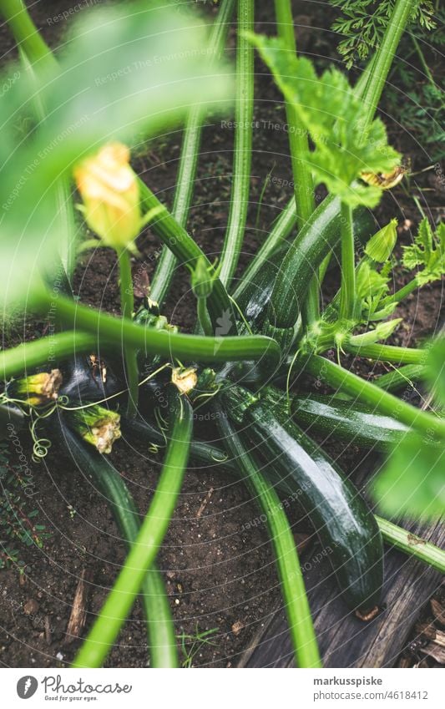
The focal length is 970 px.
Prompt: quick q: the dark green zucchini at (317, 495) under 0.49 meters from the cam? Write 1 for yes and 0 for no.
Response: 0

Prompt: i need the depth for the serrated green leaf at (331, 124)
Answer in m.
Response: 0.614

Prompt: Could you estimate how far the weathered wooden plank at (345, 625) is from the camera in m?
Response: 0.774

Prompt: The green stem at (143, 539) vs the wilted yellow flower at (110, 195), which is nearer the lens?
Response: wilted yellow flower

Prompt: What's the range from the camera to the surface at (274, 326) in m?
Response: 0.804

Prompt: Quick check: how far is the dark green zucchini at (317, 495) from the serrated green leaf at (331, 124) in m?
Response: 0.295

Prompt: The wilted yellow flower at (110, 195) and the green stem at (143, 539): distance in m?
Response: 0.257

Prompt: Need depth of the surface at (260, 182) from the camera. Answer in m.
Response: 0.977

